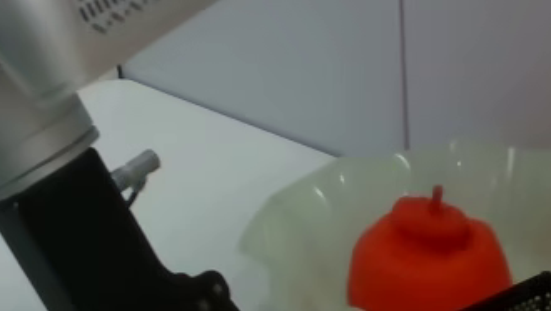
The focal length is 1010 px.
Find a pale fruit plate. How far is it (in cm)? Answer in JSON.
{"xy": [319, 226], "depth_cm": 59.5}
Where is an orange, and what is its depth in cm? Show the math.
Pixel: (428, 270)
Opposite edges: (347, 292), (490, 227)
Apparent size = √((490 - 347)² + (292 - 227)²) = 157 px
True size ≈ 8.1 cm
Depth = focal length · true size / apparent size = 1010 · 8.1 / 157 = 52.1 cm
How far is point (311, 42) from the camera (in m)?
0.744
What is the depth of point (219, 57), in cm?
85.8
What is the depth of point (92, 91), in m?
1.001
